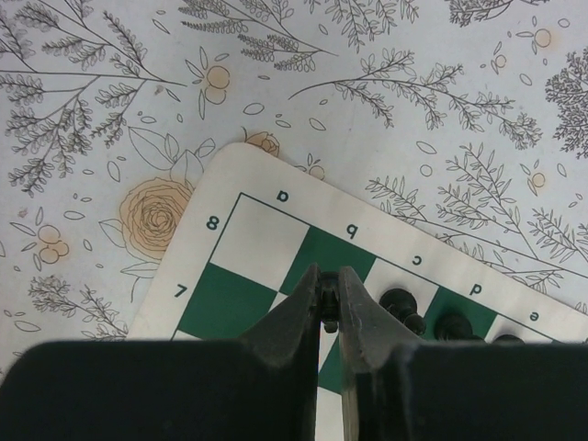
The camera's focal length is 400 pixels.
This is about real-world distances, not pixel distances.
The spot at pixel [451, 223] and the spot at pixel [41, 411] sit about 194 mm from each other.
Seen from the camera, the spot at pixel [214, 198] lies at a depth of 193 mm.
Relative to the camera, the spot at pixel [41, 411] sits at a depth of 32 mm.
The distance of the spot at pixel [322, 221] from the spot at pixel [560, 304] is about 139 mm.
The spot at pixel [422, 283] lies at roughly 199 mm from the camera.
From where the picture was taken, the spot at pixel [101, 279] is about 197 mm away.
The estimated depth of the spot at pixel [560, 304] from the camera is 202 mm.
